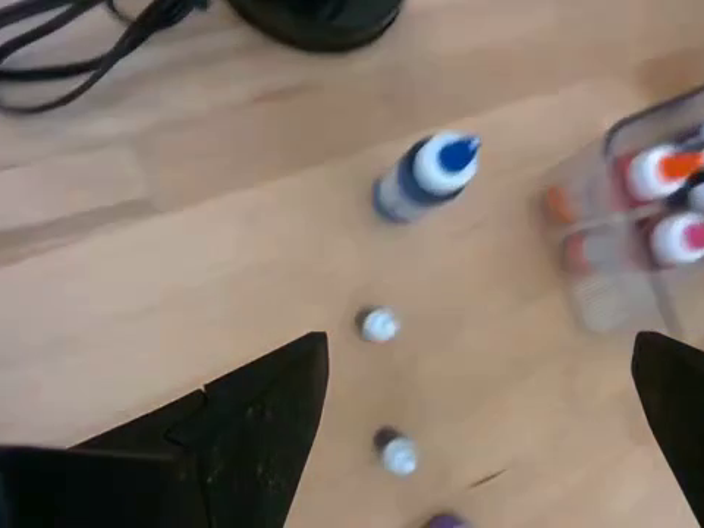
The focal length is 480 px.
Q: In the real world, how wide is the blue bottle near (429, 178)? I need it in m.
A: Approximately 0.033 m
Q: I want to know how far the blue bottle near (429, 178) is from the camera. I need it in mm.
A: Approximately 228 mm
